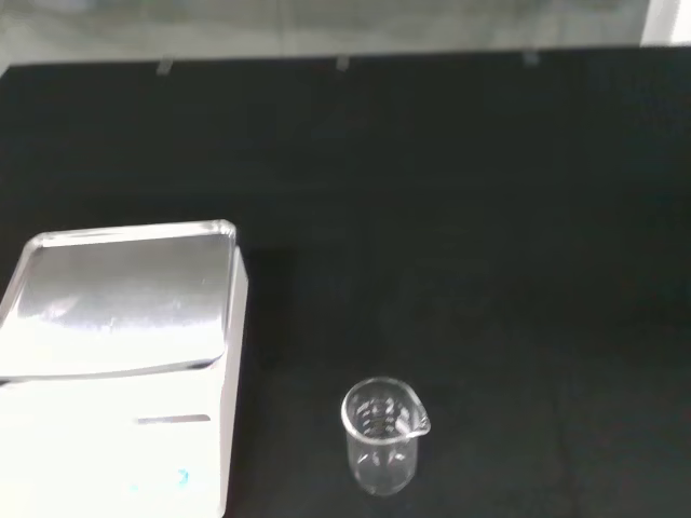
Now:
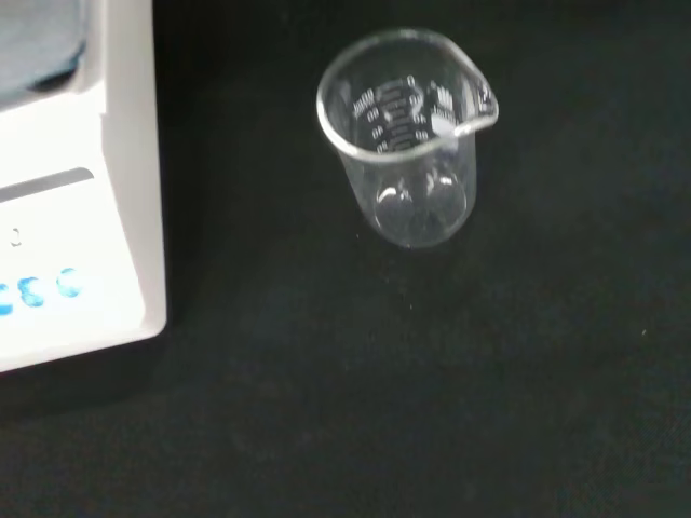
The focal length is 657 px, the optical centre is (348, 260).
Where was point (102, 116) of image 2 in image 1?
[221, 387]
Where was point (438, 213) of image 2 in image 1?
[393, 475]
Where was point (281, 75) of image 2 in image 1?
[314, 376]
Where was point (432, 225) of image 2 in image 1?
[388, 482]
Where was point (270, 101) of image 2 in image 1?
[305, 390]
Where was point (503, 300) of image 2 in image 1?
out of view
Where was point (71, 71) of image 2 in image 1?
[211, 362]
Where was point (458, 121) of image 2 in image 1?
[409, 427]
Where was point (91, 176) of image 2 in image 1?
[209, 419]
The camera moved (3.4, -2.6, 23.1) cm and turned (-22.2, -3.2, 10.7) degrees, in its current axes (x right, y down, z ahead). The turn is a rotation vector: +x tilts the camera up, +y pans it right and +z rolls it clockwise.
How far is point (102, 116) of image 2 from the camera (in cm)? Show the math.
In image 1: (221, 387)
Lens distortion: small
With the camera's turn undone = (221, 387) rotated by (22.2, 3.2, -10.7) degrees = (261, 149)
Shift in x = 261 - 102 = 159 px
Pixels from centre = 261 - 348 = -87 px
Depth = (focal length × move right - pixels from centre × move ahead) / shift = (657 × 3.4 - (-87) × 23.1) / 159 = (2233.8 - (-2009.7)) / 159 = 4243.5 / 159 = 26.7 cm
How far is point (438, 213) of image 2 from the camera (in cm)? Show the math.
In image 1: (393, 475)
Lens distortion: small
With the camera's turn undone = (393, 475) rotated by (22.2, 3.2, -10.7) degrees = (442, 200)
Shift in y = 200 - 213 = -13 px
Pixels from centre = 200 - 260 = -60 px
Depth = (focal length × move down - pixels from centre × move ahead) / shift = (657 × (-2.6) - (-60) × 23.1) / (-13) = (-1708.2 - (-1386)) / (-13) = -322.2 / (-13) = 24.8 cm
